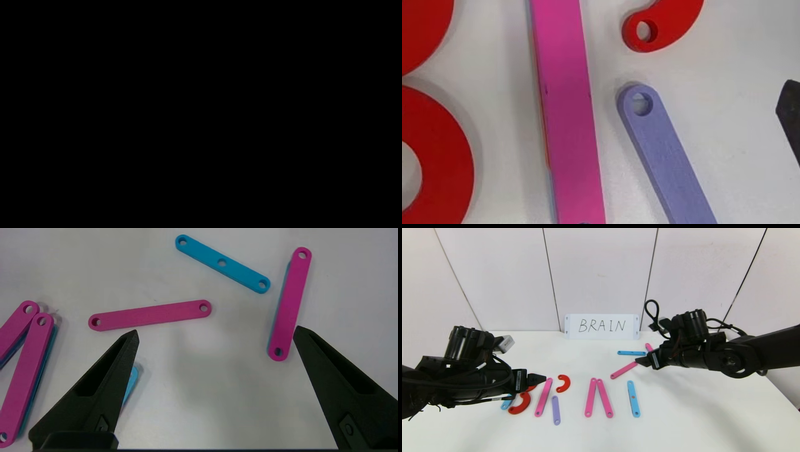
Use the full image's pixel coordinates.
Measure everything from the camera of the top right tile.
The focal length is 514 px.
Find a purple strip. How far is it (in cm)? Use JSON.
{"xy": [671, 175], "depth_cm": 22.2}
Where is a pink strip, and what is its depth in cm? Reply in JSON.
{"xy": [565, 91], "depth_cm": 21.0}
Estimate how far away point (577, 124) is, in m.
0.211
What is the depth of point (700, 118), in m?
0.234
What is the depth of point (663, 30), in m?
0.222
